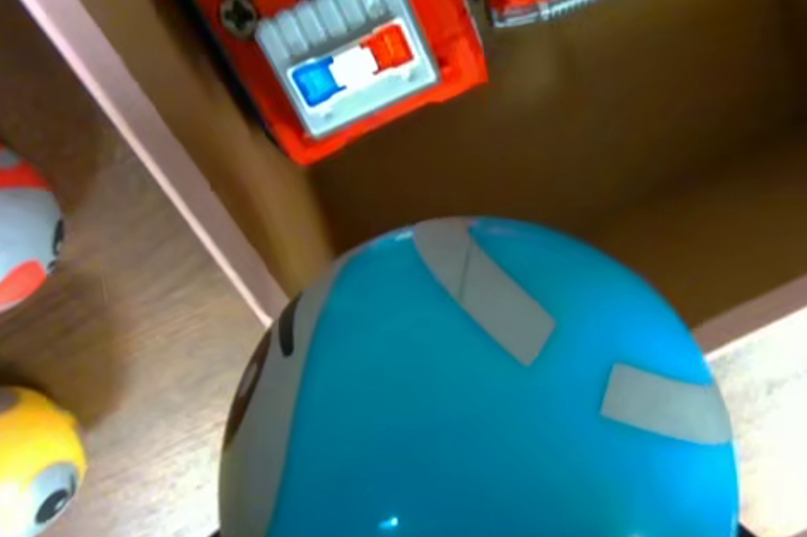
Is the yellow ball located at (11, 467) on the gripper's right or left side? Answer in a sentence. Relative to my fingers, the yellow ball located at (11, 467) is on my left.
How deep is the yellow ball located at (11, 467) relative to the fingertips, in the gripper's pointing direction? [centimeters] Answer in a sentence. The approach depth from the fingertips to the yellow ball located at (11, 467) is about 6.6 cm.
How much higher or lower than the tool line is the blue ball located at (477, 431), as seen by the wrist camera? [centimeters] Answer in a sentence. The end-effector-frame vertical offset from the gripper line to the blue ball located at (477, 431) comes out to 3.3 cm up.
depth of the blue ball located at (477, 431)
[centimeters] Answer in a sentence. Seen from the camera, the blue ball located at (477, 431) lies at a depth of 5.7 cm.
